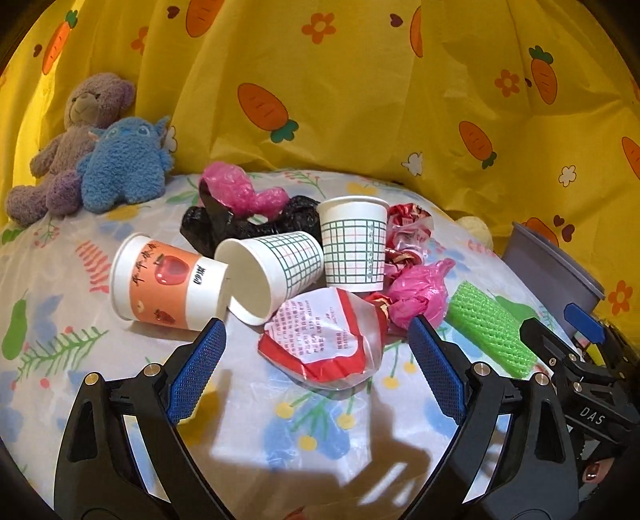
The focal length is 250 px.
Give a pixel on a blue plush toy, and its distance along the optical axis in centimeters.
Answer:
[120, 168], 28.7 centimeters

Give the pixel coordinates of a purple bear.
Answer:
(80, 132)

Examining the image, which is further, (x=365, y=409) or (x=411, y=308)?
(x=411, y=308)

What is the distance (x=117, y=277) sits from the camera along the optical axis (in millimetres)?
121

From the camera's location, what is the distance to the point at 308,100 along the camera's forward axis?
1.430 feet

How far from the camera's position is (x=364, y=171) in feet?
1.69

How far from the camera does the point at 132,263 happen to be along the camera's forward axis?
12.7 centimetres

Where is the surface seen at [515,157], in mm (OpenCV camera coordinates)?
(595, -291, 502)

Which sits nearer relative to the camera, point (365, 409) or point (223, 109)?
point (365, 409)

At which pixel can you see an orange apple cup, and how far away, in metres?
(168,280), 0.134 metres

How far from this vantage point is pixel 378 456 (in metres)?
0.11

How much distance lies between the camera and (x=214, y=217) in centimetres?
18.2

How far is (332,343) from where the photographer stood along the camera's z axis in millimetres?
139

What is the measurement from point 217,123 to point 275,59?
7.37 inches

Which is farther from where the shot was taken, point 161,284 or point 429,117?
point 429,117

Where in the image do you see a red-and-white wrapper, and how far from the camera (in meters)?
[324, 340], 0.141 meters

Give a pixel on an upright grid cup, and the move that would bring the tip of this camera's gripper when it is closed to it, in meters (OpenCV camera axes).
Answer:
(354, 244), offset (0.030, -0.043, 0.064)

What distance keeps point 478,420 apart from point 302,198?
27.8cm

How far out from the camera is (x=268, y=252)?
16.6cm

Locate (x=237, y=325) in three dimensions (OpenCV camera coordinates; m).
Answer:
(-0.063, 0.056, 0.180)

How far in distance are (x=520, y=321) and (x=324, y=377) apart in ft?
0.89

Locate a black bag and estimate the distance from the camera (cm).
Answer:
(240, 224), 20.0 cm

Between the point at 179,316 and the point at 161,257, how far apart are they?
0.04m
